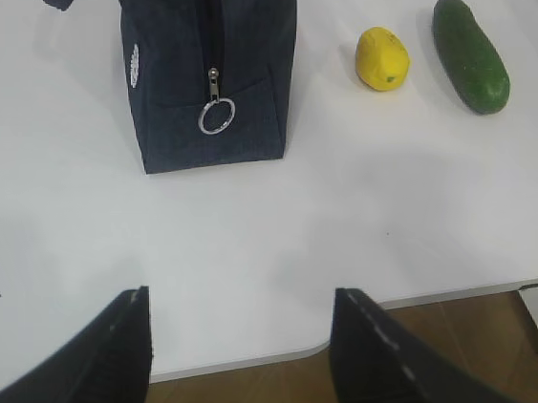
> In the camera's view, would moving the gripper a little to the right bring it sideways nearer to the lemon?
Yes.
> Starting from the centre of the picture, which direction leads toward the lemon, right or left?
Right.
